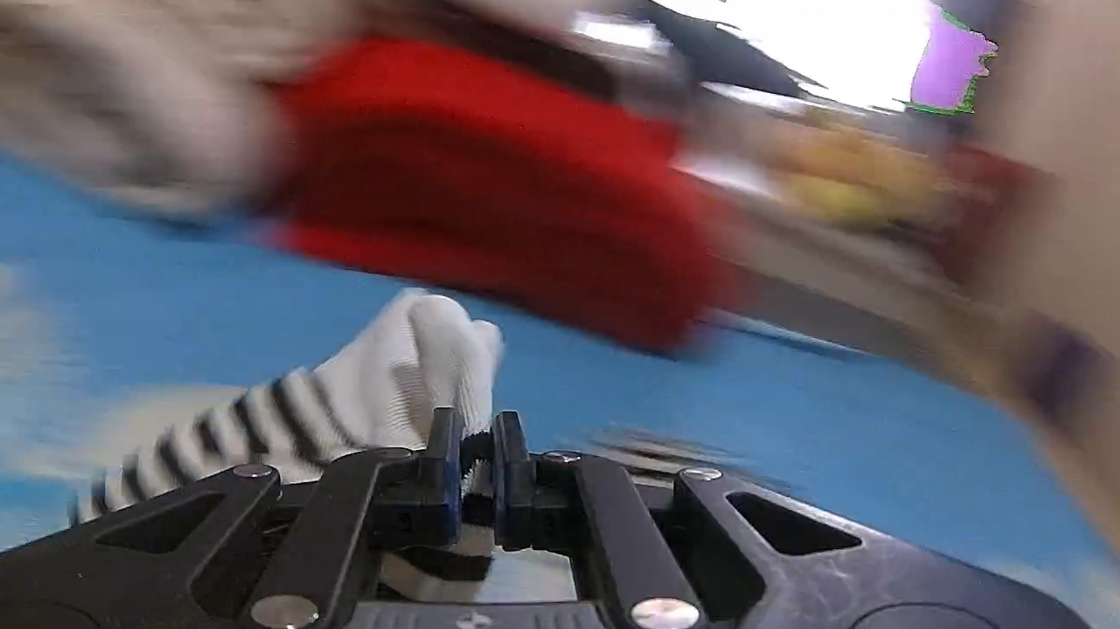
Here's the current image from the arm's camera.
[request] Is the red blanket @ (447, 166)'s width bigger than 40 centimetres?
[reply] no
[request] Please tell me how long the red blanket @ (447, 166) is. [centimeters]
[reply] approx. 47.4 centimetres
[request] Depth of the red blanket @ (447, 166) from the viewer, in centimeters?
[reply] approx. 66.3 centimetres
